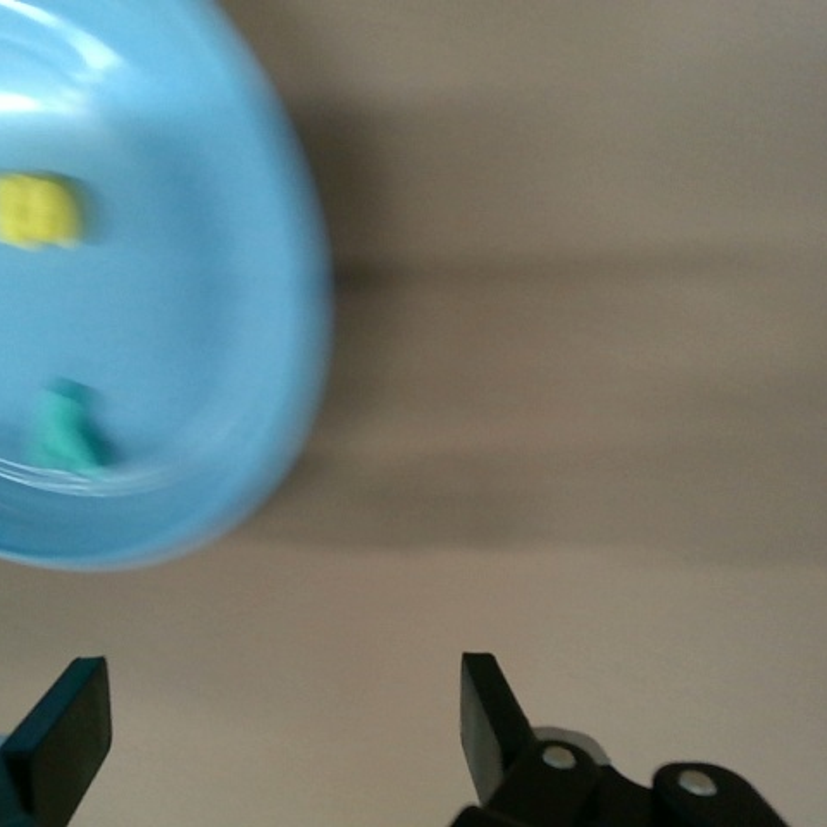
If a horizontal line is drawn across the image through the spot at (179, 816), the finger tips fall above it.
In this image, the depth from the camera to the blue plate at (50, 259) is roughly 195 mm.
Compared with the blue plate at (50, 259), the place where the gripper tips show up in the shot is lower.
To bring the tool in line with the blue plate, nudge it left.
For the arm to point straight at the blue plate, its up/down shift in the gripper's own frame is 107 mm up.
